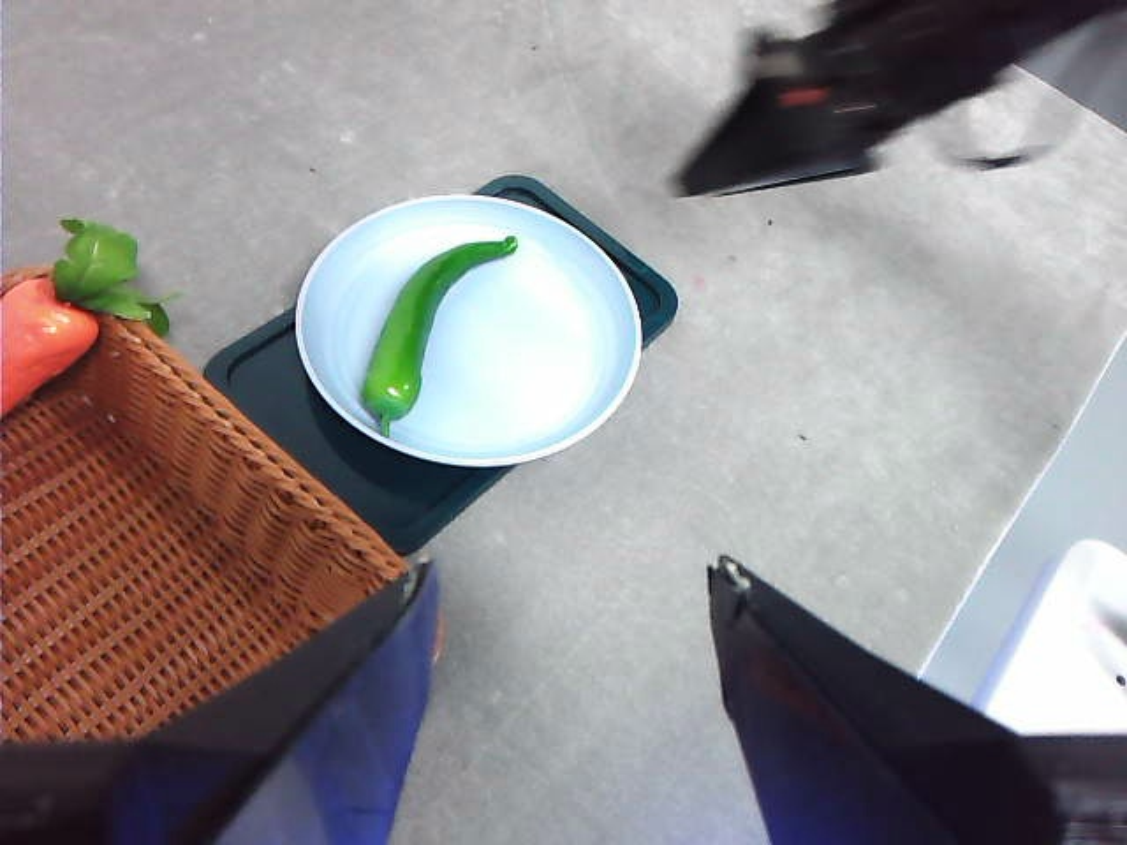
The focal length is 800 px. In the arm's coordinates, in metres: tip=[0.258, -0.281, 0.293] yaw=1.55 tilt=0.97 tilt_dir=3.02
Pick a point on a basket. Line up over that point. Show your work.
Basket: pixel (159, 529)
Where the gripper would land: (490, 831)
Gap right in the picture: about -0.170 m
Gap up in the picture: about 0.126 m
Picture right, in the arm's axes = (cos(yaw), sin(yaw)) = (cos(1.55), sin(1.55)) = (0.021, 1.000)
Picture up, in the arm's axes = (-sin(yaw), cos(yaw)) = (-1.000, 0.021)
Move = gap right * picture right + gap up * picture up = -0.170 * (0.021, 1.000) + 0.126 * (-1.000, 0.021) = (-0.130, -0.167) m
Target = tip + move = (0.258, -0.281) + (-0.130, -0.167) = (0.128, -0.448) m
Distance to move = sqrt((-0.130)^2 + (-0.167)^2) = 0.212 m
Lined up before the move (within 0.02 m)? 0.212 >= 0.02, so no
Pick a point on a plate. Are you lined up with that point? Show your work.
Plate: pixel (529, 370)
Where the gripper would land: (490, 831)
Gap right in the picture: about 0.008 m
Gap up in the picture: about 0.248 m
Picture right, in the arm's axes = (cos(yaw), sin(yaw)) = (cos(1.55), sin(1.55)) = (0.021, 1.000)
Picture up, in the arm's axes = (-sin(yaw), cos(yaw)) = (-1.000, 0.021)
Move = gap right * picture right + gap up * picture up = 0.008 * (0.021, 1.000) + 0.248 * (-1.000, 0.021) = (-0.248, 0.013) m
Target = tip + move = (0.258, -0.281) + (-0.248, 0.013) = (0.010, -0.268) m
Distance to move = sqrt((-0.248)^2 + 0.013^2) = 0.248 m
Lined up (within 0.02 m)? 0.248 >= 0.02, so no
